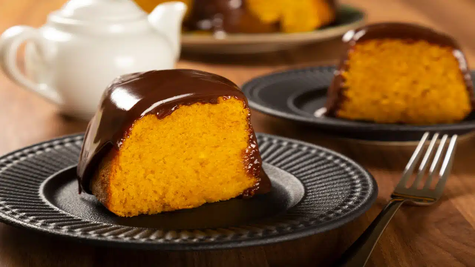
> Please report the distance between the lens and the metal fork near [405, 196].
51.3 cm.
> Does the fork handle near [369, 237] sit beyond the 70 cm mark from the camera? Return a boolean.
False
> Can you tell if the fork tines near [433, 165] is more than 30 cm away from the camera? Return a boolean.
True
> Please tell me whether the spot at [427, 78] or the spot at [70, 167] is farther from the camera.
The spot at [427, 78].
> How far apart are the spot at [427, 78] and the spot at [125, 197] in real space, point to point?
25.2 cm.
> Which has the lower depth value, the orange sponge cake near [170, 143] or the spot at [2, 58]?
The orange sponge cake near [170, 143].
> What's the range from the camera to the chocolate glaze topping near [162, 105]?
49.2 cm.
